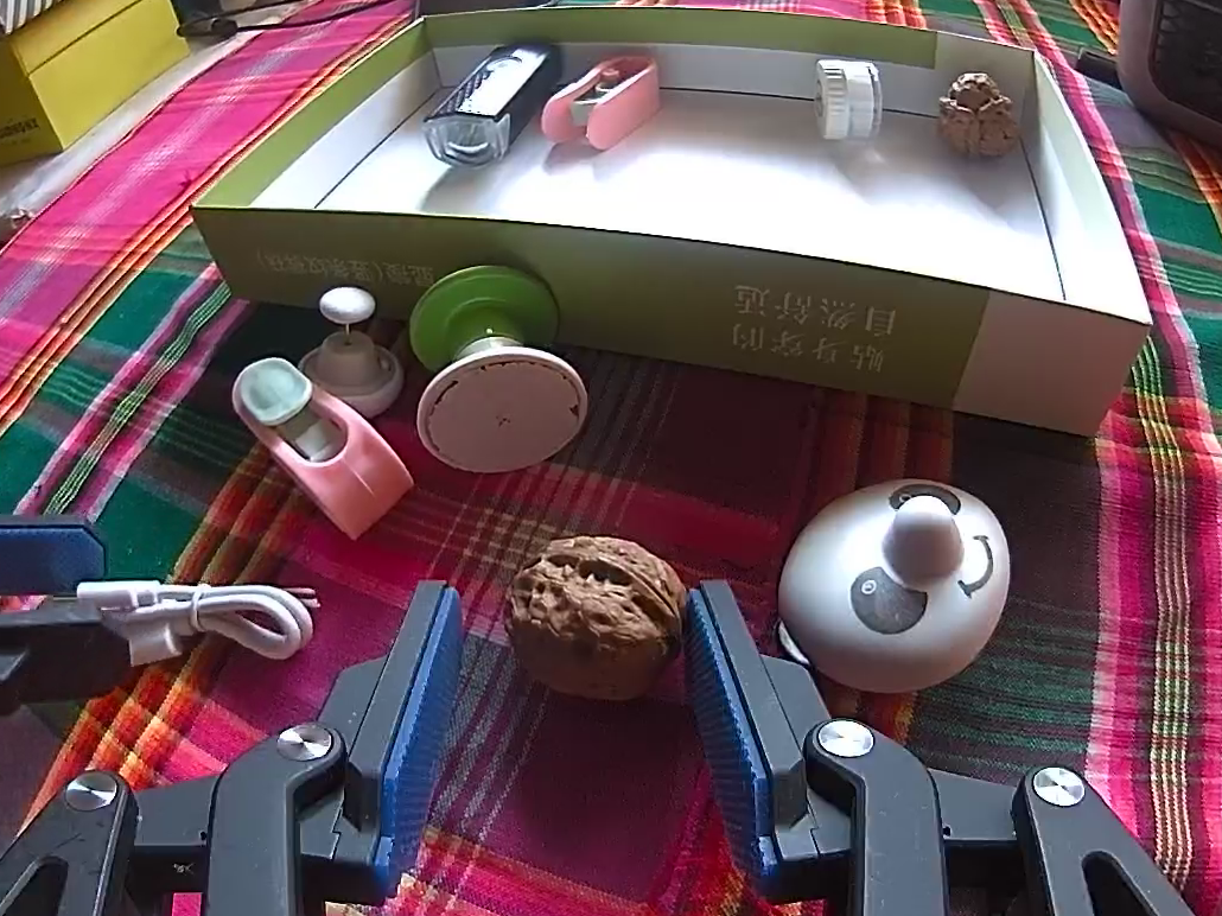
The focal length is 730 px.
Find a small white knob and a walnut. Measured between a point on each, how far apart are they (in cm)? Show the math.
Small white knob: at (923, 535), depth ≈ 10.3 cm
Walnut: at (593, 616), depth ≈ 10.9 cm
Gap across the image ≈ 5.3 cm
Depth gap = 10.9 − 10.3 = 0.6 cm
Total distance = √(gap across the image² + depth gap²) = √(5.3² + 0.6²) = 5.3 cm
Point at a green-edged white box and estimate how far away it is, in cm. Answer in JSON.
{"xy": [791, 262], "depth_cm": 13.2}
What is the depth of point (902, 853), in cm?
5.9
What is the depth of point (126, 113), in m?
0.391
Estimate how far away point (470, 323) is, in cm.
15.0
